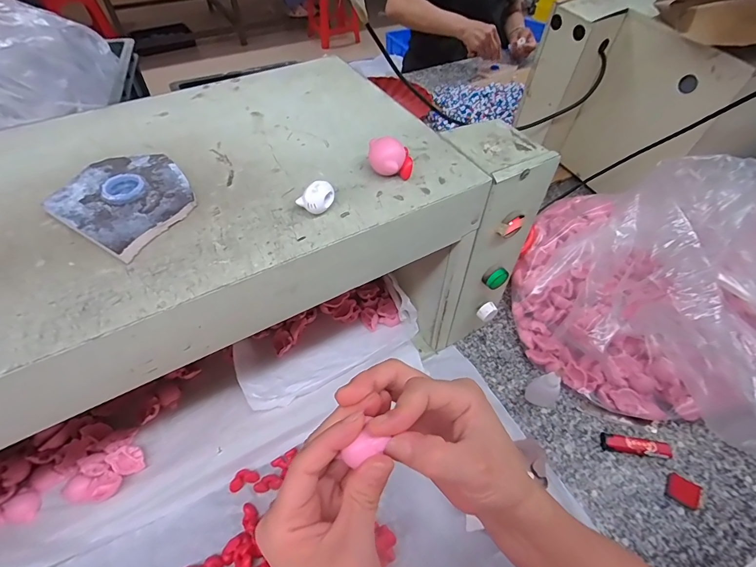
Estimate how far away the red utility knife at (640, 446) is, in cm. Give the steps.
Opposite edges: (600, 440), (672, 452)
Physical span parallel to the image plane ≈ 8.7 cm
Span in the image = √((672 - 600)² + (452 - 440)²) = 73 px
Focal length ≈ 380 px
Depth = focal length × physical span / span in the image = 380 × 8.7 / 73 = 45.3 cm
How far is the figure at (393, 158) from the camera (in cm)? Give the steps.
Opposite edges: (368, 157), (412, 158)
Physical span parallel to the image plane ≈ 3.6 cm
Span in the image = √((412 - 368)² + (158 - 157)²) = 44 px
Depth = focal length × physical span / span in the image = 380 × 3.6 / 44 = 31.1 cm
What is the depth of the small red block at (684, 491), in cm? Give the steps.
Opposite edges: (666, 482), (701, 501)
Physical span parallel to the image plane ≈ 4.4 cm
Span in the image = √((701 - 666)² + (501 - 482)²) = 40 px
Depth = focal length × physical span / span in the image = 380 × 4.4 / 40 = 41.8 cm
